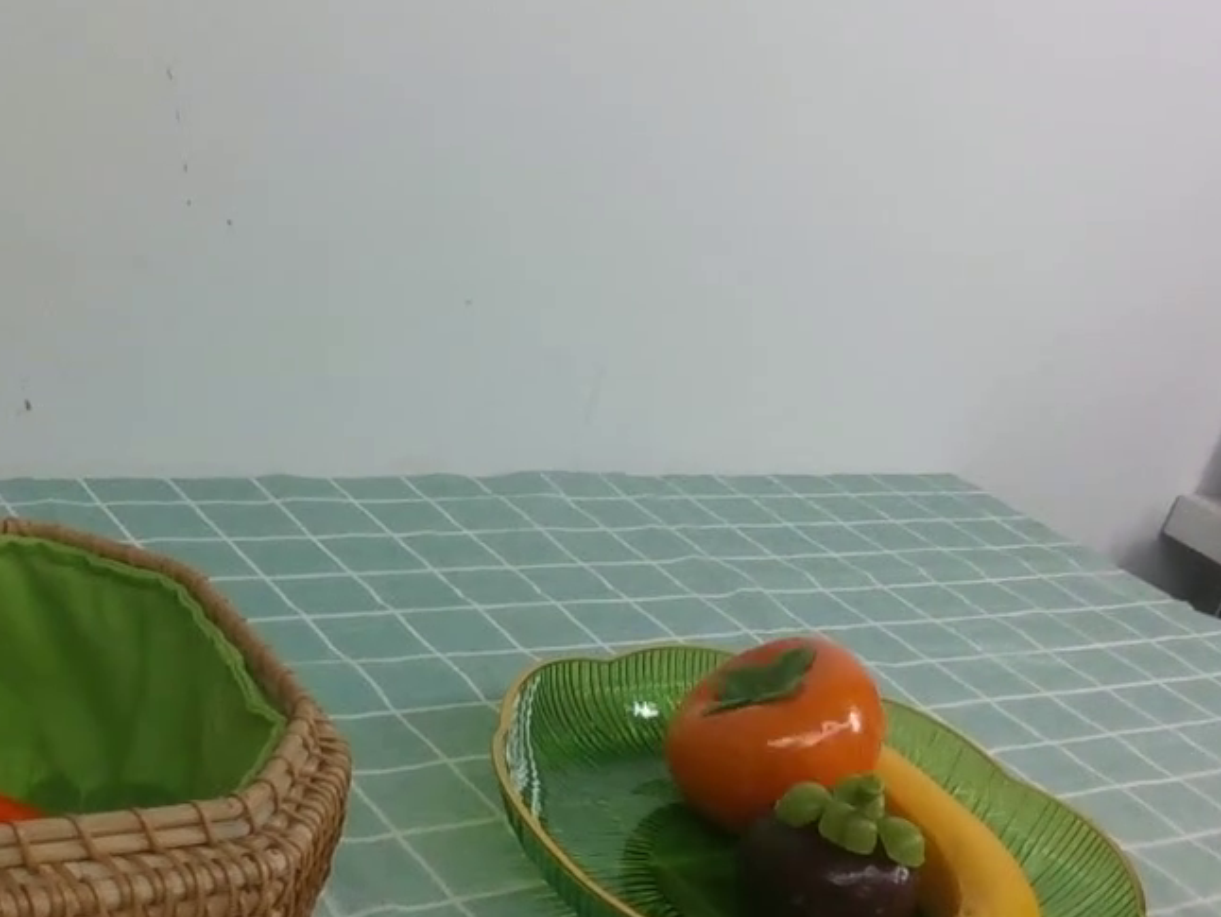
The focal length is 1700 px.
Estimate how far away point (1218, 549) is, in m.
1.458
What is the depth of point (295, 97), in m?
0.829
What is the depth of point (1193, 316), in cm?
133.2
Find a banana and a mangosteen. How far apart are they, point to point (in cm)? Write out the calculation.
Banana: pixel (976, 891), depth: about 59.4 cm
Mangosteen: pixel (825, 853), depth: about 59.8 cm
Gap in the image plane: about 5.3 cm
Depth gap = 59.8 - 59.4 = 0.4 cm
Straight-line distance = sqrt(gap in the image plane^2 + depth gap^2) = sqrt(5.3^2 + 0.4^2) = 5.3 cm
